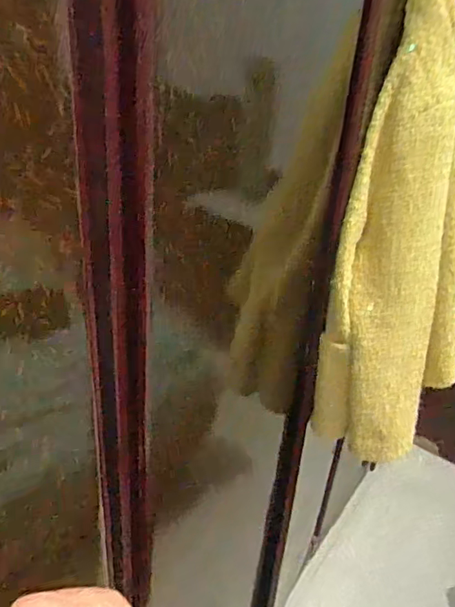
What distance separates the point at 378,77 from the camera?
0.669 metres

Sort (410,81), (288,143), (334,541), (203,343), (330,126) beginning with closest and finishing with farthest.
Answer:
(410,81) < (330,126) < (288,143) < (203,343) < (334,541)

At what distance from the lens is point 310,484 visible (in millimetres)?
1008

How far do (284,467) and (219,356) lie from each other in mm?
266

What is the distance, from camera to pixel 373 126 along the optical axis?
67.7cm

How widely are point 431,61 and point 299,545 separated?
4.422 ft

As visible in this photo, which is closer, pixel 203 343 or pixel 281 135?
pixel 281 135

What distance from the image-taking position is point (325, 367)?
2.743 feet

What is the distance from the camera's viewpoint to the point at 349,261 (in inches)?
28.86

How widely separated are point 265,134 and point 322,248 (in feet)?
0.679

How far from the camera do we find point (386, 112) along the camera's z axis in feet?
2.183

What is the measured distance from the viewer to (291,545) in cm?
150.1

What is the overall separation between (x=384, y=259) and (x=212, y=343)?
1.339 ft

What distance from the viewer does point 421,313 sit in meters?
0.765

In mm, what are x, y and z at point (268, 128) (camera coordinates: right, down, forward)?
(66, -277, 799)

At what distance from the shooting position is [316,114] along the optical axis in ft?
2.370

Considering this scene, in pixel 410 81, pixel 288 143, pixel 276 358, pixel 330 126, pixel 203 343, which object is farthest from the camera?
pixel 203 343

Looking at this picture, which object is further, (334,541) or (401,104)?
(334,541)

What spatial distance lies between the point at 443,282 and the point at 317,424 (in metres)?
0.340

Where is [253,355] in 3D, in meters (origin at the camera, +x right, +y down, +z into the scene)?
(0.052, 0.099, 0.953)

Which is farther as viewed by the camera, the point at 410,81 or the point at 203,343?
the point at 203,343

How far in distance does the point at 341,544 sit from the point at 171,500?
1.839ft

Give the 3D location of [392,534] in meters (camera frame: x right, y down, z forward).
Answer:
(0.514, 0.720, 1.522)
